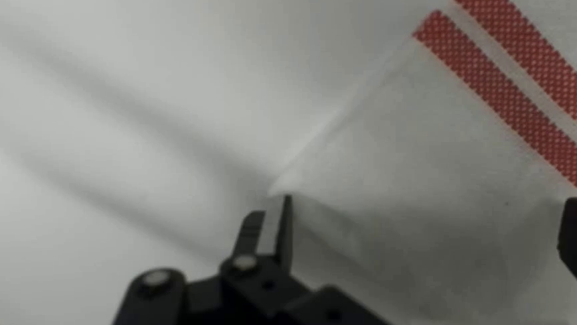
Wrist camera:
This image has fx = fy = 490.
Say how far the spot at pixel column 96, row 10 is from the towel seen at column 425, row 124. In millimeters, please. about 109 millimeters
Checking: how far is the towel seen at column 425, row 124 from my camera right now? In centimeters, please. about 16 centimeters
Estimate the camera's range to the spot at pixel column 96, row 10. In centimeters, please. about 15 centimeters
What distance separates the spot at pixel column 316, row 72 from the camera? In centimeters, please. about 16 centimeters
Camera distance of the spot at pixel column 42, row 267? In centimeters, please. about 20 centimeters
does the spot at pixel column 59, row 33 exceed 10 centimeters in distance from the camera yes
